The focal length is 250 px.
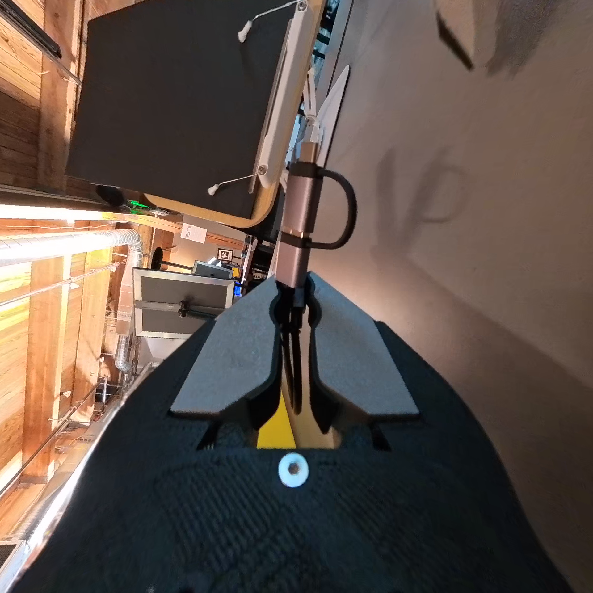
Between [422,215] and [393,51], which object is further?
[393,51]

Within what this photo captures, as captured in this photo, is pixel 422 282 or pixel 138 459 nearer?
pixel 138 459

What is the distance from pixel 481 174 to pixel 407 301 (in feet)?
0.236

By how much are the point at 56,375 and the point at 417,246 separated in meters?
5.443

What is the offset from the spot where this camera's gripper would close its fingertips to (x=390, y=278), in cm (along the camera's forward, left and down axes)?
(1.6, -6.4, 0.3)

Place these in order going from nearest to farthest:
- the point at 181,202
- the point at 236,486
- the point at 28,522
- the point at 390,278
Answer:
the point at 236,486 < the point at 390,278 < the point at 181,202 < the point at 28,522

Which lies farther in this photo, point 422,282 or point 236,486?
point 422,282

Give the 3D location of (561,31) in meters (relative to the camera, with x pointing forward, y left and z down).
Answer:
(0.098, -0.105, -0.105)

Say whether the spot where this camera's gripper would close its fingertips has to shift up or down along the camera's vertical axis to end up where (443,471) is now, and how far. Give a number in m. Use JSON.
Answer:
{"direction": "down", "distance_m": 0.052}

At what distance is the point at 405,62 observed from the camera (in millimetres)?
216

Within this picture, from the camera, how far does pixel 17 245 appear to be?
7.202ft

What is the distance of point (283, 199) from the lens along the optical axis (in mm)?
1903

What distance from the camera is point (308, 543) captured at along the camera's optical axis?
41mm

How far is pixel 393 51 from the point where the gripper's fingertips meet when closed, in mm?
260

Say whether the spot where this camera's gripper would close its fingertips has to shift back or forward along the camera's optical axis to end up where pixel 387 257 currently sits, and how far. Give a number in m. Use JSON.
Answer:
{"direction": "forward", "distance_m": 0.026}

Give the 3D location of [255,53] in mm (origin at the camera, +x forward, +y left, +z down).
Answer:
(331, 54, -324)

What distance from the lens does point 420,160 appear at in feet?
0.544

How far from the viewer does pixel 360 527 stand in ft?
0.140

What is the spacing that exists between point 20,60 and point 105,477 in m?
4.692

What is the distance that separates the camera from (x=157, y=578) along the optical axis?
0.124 feet

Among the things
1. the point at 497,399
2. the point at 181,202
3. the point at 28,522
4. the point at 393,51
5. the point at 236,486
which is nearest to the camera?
the point at 236,486

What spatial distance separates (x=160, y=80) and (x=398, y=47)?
0.364m

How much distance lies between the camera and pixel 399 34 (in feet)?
0.788

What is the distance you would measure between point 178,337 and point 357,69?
0.862m

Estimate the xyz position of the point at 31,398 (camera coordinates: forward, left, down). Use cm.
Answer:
(386.6, 412.0, 159.1)

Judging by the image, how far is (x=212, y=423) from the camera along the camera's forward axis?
0.204ft

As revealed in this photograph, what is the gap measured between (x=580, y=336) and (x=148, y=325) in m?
0.965
